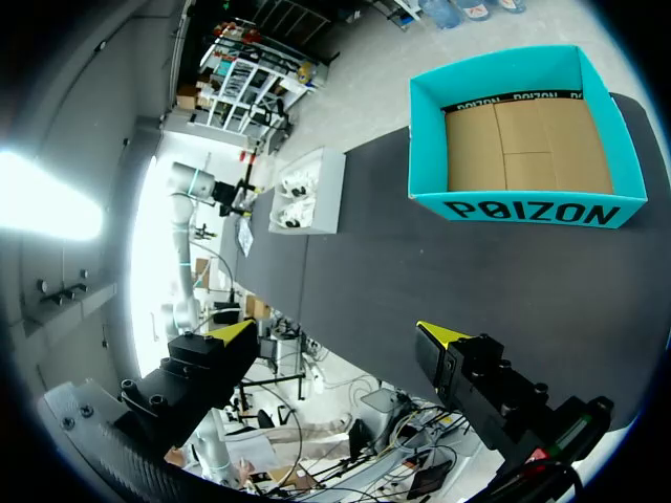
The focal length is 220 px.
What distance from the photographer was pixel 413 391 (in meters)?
0.431

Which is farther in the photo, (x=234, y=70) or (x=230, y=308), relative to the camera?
(x=230, y=308)

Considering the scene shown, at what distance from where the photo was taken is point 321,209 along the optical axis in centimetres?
69.4

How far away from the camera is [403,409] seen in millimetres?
1005

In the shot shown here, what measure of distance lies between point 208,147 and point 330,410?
5.583 meters

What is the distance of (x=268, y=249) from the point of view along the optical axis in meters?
1.216

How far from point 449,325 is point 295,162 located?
2.643 feet

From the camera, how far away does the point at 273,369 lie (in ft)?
6.657

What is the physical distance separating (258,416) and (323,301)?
2691mm

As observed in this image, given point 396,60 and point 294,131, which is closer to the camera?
point 396,60

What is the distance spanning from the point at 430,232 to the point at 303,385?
7.937 ft

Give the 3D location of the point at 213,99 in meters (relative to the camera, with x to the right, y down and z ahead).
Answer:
(-2.473, -2.953, 3.177)

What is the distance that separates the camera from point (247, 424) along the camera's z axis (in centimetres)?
301.2

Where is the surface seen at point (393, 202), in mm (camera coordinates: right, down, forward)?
(148, -117, 566)

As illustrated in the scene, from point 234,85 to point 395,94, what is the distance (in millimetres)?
2880

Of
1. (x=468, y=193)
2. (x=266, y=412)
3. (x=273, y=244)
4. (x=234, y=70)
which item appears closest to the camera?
(x=468, y=193)

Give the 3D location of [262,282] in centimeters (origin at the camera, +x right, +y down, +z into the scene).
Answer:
(-44.4, 21.0, 125.7)

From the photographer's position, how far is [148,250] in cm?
338.5

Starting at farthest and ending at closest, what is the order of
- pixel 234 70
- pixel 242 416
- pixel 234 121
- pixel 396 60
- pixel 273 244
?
1. pixel 234 121
2. pixel 234 70
3. pixel 242 416
4. pixel 396 60
5. pixel 273 244

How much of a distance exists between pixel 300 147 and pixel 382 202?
2834 mm

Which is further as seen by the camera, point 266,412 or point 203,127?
point 203,127

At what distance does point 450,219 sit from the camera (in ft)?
1.385

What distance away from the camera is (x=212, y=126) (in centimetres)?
408.7
